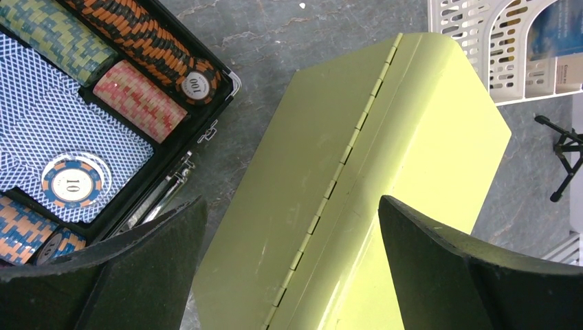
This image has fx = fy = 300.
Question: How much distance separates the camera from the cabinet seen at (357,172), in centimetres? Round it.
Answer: Around 18 centimetres.

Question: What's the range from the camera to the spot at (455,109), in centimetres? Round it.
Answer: Around 20 centimetres.

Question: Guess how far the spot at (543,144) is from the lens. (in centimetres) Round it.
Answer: Around 62 centimetres.

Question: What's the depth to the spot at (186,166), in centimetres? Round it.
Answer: Around 28 centimetres.

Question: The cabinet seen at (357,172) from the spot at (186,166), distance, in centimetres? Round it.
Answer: Around 17 centimetres.

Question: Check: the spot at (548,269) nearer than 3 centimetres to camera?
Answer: No.

